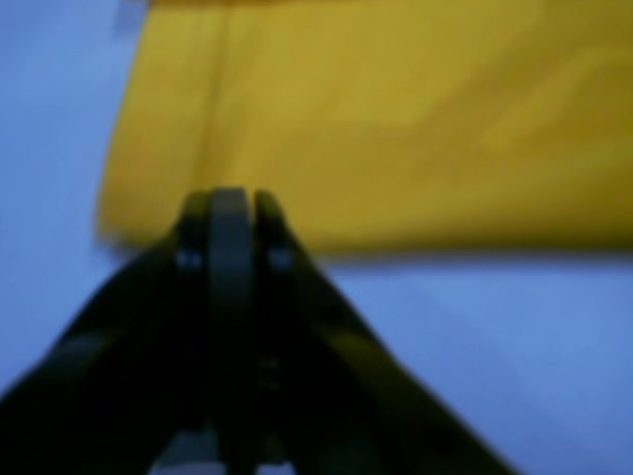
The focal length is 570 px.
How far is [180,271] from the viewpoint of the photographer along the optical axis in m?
0.092

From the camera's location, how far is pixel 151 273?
0.090 meters

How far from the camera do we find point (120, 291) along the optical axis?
85mm

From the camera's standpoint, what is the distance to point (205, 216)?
0.103m

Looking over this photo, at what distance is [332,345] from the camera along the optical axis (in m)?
0.079

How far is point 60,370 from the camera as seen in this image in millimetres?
67

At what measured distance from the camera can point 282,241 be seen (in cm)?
10.0
